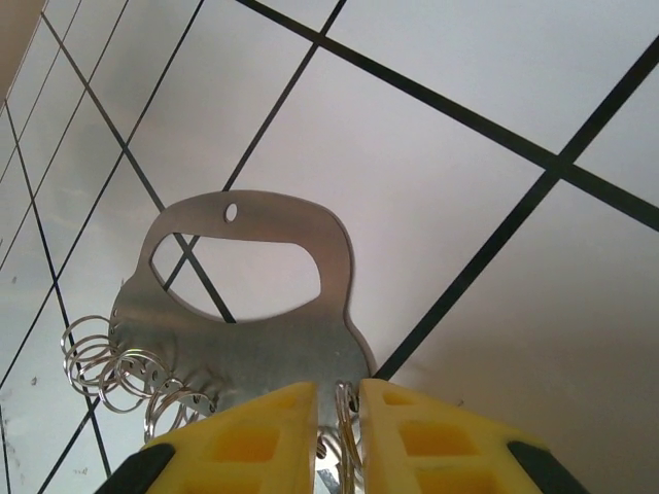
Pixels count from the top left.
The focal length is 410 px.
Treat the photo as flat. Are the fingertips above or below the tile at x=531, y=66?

below

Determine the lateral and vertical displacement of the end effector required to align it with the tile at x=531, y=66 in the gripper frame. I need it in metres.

right: 0.048 m; up: 0.069 m

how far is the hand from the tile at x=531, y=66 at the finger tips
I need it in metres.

0.094 m

